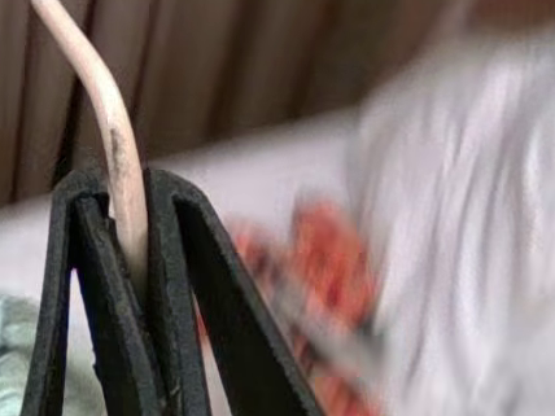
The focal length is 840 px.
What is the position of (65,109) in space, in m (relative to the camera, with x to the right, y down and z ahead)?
(-0.489, -0.230, 1.894)

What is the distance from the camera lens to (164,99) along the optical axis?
206.3 cm

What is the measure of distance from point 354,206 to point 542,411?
1.387ft

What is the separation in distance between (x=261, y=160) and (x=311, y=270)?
0.28 m

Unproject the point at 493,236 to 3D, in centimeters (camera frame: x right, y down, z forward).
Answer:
(22.9, 3.2, 100.9)

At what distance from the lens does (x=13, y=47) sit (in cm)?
174.3

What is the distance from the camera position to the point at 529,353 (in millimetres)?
941

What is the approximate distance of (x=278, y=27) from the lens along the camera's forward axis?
2159mm

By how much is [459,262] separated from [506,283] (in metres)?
0.07

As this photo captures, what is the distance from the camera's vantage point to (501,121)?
113.4cm

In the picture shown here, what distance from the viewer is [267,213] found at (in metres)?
1.25

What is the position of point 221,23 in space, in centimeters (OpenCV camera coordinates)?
(-14.3, -44.6, 206.2)

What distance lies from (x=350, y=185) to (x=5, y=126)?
0.91 m

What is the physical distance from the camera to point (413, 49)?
2186 millimetres

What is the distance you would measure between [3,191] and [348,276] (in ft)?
3.65

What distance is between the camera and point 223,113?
2.23m

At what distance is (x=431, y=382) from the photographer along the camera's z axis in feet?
3.21
